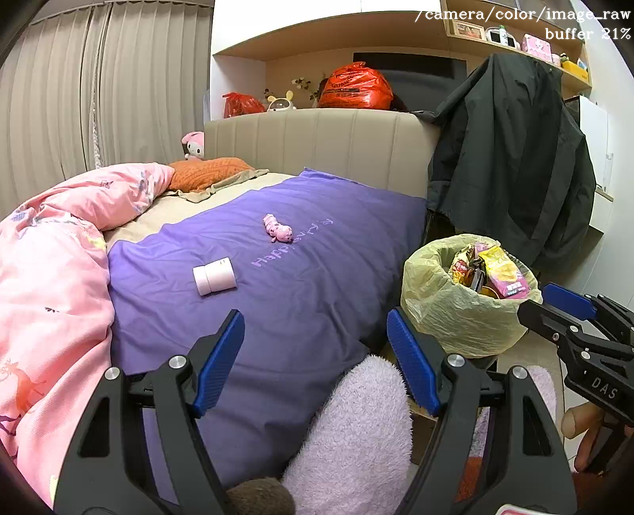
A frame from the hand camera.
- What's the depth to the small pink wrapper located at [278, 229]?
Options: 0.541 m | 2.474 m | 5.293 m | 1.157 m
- 0.541 m
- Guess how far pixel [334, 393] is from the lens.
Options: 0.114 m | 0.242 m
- 0.242 m
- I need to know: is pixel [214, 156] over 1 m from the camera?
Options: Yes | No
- Yes
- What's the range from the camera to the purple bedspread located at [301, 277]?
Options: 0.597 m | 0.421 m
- 0.421 m
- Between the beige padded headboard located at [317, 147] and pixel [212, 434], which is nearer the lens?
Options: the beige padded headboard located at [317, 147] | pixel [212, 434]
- pixel [212, 434]
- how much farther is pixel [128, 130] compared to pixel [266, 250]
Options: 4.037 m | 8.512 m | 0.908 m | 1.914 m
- 0.908 m
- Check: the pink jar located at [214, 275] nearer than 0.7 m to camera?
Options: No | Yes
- Yes
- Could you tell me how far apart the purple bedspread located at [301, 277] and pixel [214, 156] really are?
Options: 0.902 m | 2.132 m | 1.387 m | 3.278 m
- 1.387 m
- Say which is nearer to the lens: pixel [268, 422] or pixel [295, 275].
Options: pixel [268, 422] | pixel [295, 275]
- pixel [268, 422]
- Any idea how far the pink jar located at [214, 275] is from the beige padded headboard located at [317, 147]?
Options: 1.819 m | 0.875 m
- 0.875 m
